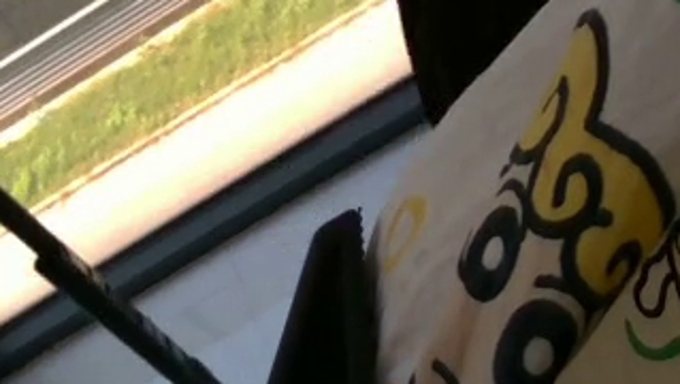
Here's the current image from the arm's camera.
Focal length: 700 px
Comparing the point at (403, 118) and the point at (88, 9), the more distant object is the point at (403, 118).
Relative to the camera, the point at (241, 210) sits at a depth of 1.25 metres.
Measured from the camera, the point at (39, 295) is 1.26 metres away.
